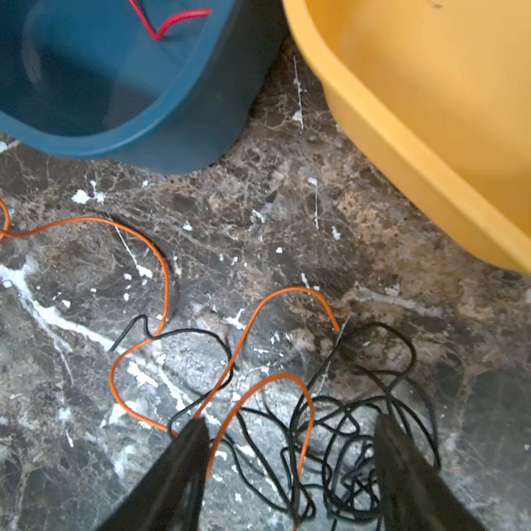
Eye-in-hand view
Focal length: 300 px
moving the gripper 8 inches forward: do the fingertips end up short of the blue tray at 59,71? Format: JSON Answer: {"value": false}
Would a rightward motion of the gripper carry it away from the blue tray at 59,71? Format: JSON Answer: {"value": true}
